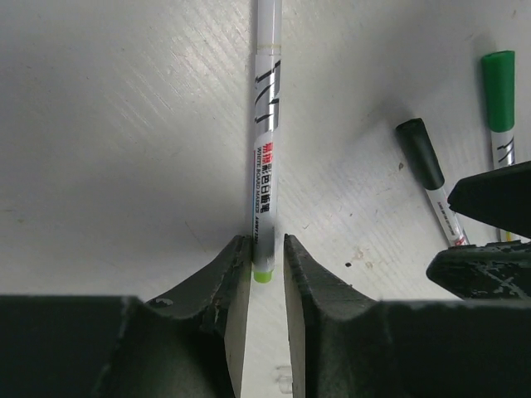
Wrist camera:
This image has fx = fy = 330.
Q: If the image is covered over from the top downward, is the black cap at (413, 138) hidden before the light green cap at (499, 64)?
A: No.
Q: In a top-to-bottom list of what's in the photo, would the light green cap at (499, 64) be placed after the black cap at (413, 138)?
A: No.
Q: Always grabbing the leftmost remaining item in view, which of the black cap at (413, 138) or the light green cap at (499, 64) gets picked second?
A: The light green cap.
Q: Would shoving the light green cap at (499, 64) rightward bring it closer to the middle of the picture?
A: No.
